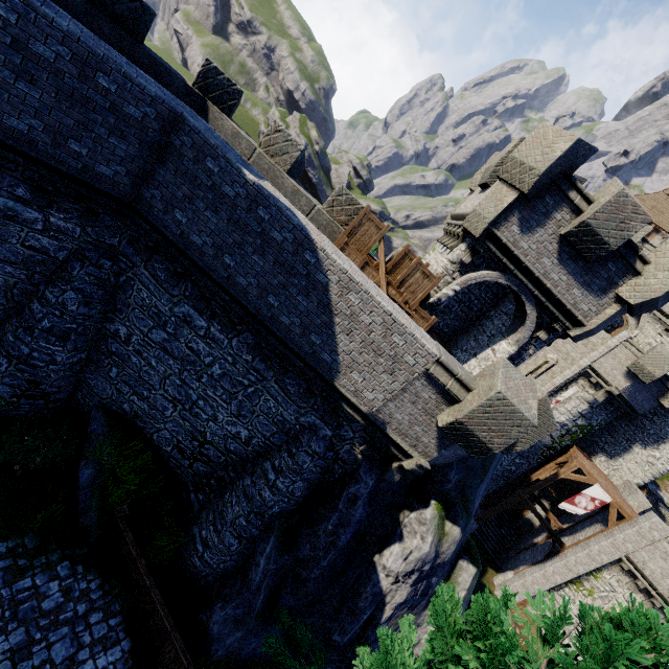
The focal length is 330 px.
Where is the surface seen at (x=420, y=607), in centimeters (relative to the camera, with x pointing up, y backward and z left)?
(-938, -1148, -296)

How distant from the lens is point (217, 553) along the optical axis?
34.8 feet

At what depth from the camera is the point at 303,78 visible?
72750 millimetres

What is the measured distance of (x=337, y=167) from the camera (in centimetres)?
6775

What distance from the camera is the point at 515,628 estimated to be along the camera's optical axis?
21.2 m

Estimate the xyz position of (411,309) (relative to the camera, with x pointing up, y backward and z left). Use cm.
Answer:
(87, -1188, -273)

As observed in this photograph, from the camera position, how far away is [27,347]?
9.49 meters

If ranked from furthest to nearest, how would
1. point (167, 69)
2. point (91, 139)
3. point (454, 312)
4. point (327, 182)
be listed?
point (327, 182) → point (454, 312) → point (167, 69) → point (91, 139)

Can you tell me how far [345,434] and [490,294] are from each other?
10346 millimetres

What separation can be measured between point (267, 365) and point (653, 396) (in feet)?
83.5

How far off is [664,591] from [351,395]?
75.8 feet

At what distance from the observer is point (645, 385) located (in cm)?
2097

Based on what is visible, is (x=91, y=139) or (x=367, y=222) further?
(x=367, y=222)

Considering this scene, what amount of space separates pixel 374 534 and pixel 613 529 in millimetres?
18498

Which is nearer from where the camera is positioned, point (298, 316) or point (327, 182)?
point (298, 316)

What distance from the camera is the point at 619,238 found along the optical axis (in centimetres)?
998

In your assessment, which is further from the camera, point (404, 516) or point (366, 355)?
point (404, 516)

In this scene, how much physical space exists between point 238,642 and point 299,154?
1547 centimetres

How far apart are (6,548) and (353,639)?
392 inches

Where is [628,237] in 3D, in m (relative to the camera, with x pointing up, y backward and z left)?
(2.87, -9.93, -8.74)

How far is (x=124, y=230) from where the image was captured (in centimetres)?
920

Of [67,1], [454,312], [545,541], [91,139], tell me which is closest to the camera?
[91,139]

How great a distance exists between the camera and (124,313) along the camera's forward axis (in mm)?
10148
